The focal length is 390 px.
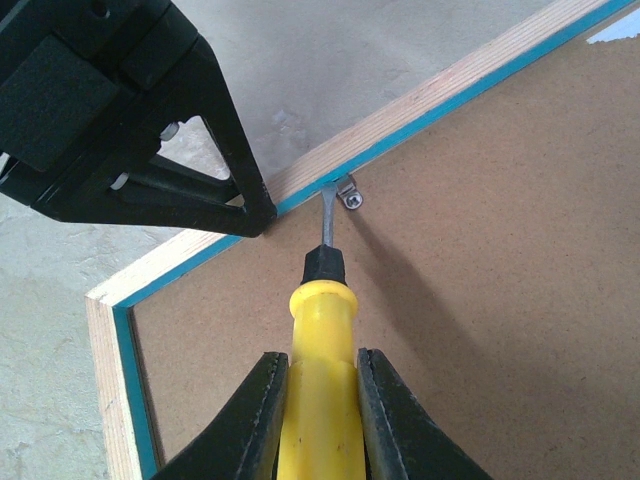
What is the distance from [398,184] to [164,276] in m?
0.115

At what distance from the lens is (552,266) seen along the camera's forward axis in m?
0.134

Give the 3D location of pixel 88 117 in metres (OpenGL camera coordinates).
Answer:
(-0.053, 0.027, -0.088)

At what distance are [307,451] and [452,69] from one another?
166 millimetres

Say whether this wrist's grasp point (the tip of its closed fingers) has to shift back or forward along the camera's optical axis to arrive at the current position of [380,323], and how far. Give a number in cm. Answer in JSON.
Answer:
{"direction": "forward", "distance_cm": 5.1}

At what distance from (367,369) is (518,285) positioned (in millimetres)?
78

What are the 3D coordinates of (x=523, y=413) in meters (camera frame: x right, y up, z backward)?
(0.064, -0.055, -0.122)

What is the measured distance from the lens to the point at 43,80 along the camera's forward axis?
0.078 m

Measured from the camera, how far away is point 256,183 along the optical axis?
0.480 ft

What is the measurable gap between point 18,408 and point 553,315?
9.72 inches

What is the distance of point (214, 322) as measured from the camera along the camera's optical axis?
0.170 meters

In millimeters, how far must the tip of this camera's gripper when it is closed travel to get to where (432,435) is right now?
40

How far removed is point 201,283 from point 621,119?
0.183 meters

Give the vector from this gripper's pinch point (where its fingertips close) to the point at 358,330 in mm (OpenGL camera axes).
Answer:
(14, -2, -52)

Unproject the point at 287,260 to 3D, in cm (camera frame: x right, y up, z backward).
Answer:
(-1.4, -1.0, -16.9)

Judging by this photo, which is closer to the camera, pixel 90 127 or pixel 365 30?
pixel 90 127

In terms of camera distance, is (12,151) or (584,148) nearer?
(12,151)

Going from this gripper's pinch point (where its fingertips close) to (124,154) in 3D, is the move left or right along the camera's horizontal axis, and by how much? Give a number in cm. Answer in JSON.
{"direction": "left", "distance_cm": 5.5}

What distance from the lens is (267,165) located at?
7.88 inches

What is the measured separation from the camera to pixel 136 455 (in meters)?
0.160

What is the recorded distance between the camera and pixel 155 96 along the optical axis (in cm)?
10.0

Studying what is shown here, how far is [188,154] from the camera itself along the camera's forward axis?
223mm

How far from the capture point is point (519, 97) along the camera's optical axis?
0.161 metres

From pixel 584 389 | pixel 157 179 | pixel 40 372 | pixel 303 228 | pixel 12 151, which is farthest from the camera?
pixel 40 372

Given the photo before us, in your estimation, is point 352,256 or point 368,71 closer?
point 352,256

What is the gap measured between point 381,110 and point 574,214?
0.295 feet

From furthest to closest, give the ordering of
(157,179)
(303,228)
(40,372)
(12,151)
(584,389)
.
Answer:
(40,372), (303,228), (157,179), (584,389), (12,151)
